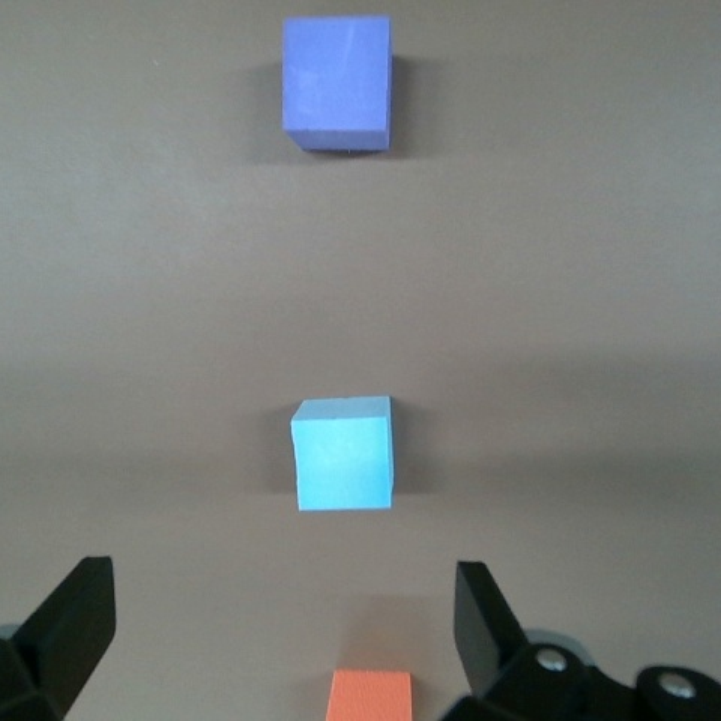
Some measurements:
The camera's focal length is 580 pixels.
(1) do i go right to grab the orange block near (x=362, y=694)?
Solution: Yep
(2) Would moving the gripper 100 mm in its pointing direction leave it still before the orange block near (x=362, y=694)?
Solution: Yep
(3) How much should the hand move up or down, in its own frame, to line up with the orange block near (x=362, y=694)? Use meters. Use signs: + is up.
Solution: -0.218
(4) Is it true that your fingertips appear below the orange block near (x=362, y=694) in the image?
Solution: Nope
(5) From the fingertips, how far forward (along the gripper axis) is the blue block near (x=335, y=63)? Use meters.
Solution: 0.187
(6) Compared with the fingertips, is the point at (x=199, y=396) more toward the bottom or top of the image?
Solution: Top
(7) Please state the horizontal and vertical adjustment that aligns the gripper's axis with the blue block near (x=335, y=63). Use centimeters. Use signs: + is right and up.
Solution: (1.7, 20.8)
